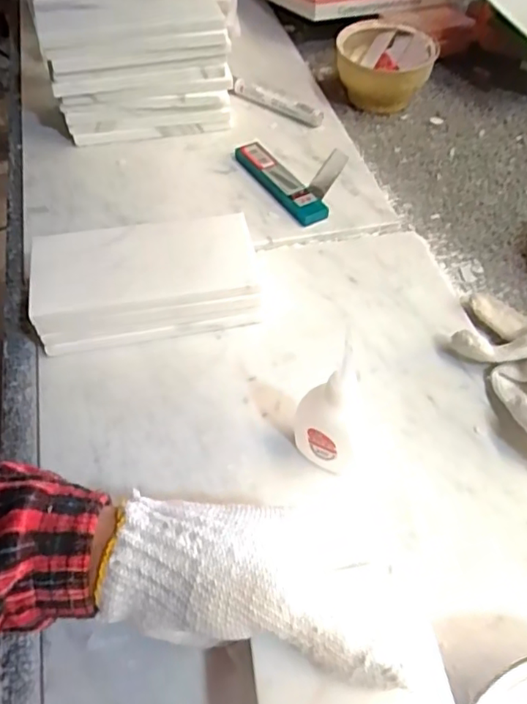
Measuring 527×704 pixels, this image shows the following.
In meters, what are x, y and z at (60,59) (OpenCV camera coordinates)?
(-0.164, -0.235, 0.474)

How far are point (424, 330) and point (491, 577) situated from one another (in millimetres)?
176

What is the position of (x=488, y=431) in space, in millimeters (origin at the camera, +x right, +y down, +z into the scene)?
(143, 51, 363)

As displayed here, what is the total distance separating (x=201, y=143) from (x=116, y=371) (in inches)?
10.52

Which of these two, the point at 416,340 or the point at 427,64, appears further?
the point at 427,64

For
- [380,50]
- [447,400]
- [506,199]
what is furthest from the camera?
[380,50]

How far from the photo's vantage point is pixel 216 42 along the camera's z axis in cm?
49.3

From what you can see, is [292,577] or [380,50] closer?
[292,577]

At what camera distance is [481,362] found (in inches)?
15.19

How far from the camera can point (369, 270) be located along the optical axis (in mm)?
451

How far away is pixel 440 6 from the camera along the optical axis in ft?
2.24

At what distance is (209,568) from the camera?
22.3cm

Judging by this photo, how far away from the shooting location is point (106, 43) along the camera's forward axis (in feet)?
1.54

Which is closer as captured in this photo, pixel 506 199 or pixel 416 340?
pixel 416 340

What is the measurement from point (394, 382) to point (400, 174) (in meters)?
0.25

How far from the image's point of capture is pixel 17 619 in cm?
24.2

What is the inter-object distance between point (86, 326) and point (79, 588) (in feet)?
0.61

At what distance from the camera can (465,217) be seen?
506mm

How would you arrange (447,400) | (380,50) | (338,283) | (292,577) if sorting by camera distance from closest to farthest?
(292,577)
(447,400)
(338,283)
(380,50)

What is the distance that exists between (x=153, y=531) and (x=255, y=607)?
0.05m

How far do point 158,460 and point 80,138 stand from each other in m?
0.34

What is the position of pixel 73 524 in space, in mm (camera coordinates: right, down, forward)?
(-78, 71, 234)

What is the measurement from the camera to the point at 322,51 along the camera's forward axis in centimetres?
67.1
